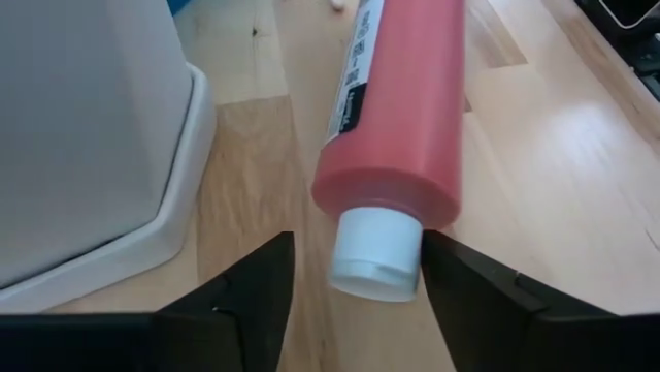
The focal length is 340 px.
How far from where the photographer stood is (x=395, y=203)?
0.332ft

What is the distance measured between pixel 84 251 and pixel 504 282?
0.12 meters

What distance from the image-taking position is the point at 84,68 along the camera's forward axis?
66mm

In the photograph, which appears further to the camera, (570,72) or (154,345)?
(570,72)

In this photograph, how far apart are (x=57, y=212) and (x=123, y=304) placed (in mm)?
52

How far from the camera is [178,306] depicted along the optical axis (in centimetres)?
6.0

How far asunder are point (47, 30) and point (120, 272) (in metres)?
0.08

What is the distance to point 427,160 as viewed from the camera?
9.7 cm

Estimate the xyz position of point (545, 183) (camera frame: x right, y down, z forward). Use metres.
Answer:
(0.094, -0.003, 0.147)

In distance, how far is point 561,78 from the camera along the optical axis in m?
0.18

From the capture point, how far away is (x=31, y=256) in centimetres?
9.1

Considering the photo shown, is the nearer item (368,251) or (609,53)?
(368,251)

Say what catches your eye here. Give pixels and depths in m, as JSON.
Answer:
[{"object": "pink bottle", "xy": [397, 98], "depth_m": 0.106}, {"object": "white label strip", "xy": [356, 79], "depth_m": 0.117}]

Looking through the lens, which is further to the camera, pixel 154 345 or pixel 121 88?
pixel 121 88

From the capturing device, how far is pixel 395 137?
99mm

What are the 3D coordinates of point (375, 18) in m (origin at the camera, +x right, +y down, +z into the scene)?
(0.017, -0.065, 0.127)

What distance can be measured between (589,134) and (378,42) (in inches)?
4.64

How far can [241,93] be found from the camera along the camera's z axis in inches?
6.53
